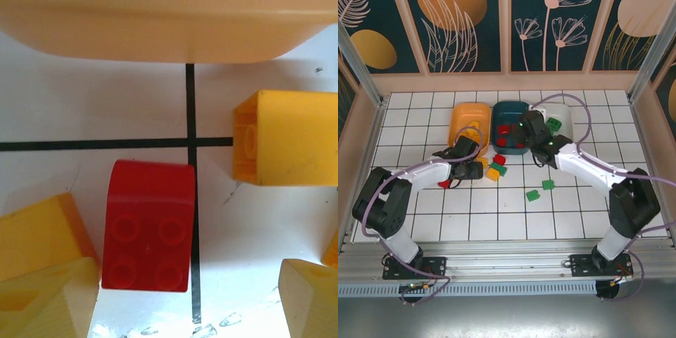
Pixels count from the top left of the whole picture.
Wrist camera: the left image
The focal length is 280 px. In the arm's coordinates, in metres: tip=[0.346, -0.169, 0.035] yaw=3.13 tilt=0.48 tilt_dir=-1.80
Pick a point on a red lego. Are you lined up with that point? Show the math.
Red lego: at (148, 225)
Going straight down, the gripper lands at: (186, 265)
Gap right in the image ≈ -0.014 m
Gap up in the image ≈ 0.014 m
Image right, in the arm's axes = (cos(yaw), sin(yaw)) = (cos(3.13), sin(3.13)) = (-1.000, 0.012)
Image up, in the arm's axes = (-sin(yaw), cos(yaw)) = (-0.012, -1.000)
Move = gap right * image right + gap up * image up = -0.014 * (-1.000, 0.012) + 0.014 * (-0.012, -1.000) = (0.014, -0.014) m
New position = tip + move = (0.346, -0.169) + (0.014, -0.014) = (0.360, -0.183) m
Distance to move = sqrt(0.014^2 + (-0.014)^2) = 0.01980 m
Lined up (within 0.02 m)? 0.01980 < 0.02, so yes
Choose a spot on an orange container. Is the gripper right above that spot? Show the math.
Orange container: at (185, 29)
Going straight down, the gripper lands at: (186, 265)
Gap right in the image ≈ -0.004 m
Gap up in the image ≈ 0.071 m
Image right, in the arm's axes = (cos(yaw), sin(yaw)) = (cos(3.13), sin(3.13)) = (-1.000, 0.012)
Image up, in the arm's axes = (-sin(yaw), cos(yaw)) = (-0.012, -1.000)
Move = gap right * image right + gap up * image up = -0.004 * (-1.000, 0.012) + 0.071 * (-0.012, -1.000) = (0.003, -0.071) m
New position = tip + move = (0.346, -0.169) + (0.003, -0.071) = (0.349, -0.240) m
Distance to move = sqrt(0.003^2 + (-0.071)^2) = 0.071 m
Lined up (within 0.02 m)? 0.071 >= 0.02, so no
